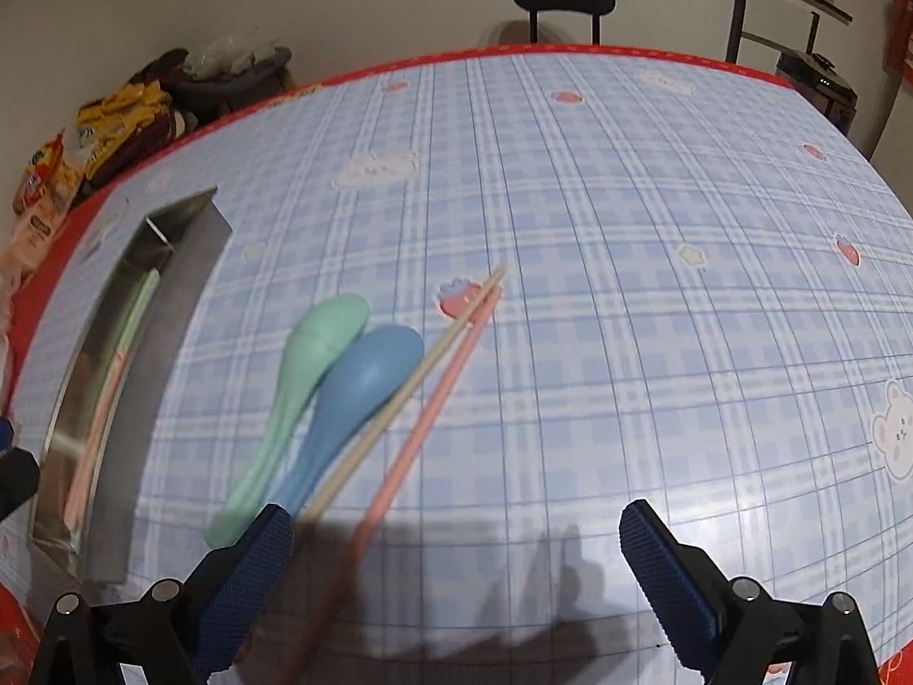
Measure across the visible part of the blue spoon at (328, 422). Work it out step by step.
Real span ~ 9.6 cm
Edges: (281, 481), (406, 326)
Apparent span = sqrt((406 - 281)**2 + (481 - 326)**2) = 199 px
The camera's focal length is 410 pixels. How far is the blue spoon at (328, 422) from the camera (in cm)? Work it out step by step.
Depth = focal length * real span / apparent span = 410 * 9.6 / 199 = 19.8 cm
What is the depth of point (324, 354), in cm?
18.6
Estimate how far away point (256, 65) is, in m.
0.670
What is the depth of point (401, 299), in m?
0.211
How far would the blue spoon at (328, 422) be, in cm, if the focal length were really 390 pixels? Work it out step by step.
Depth = focal length * real span / apparent span = 390 * 9.6 / 199 = 18.8 cm
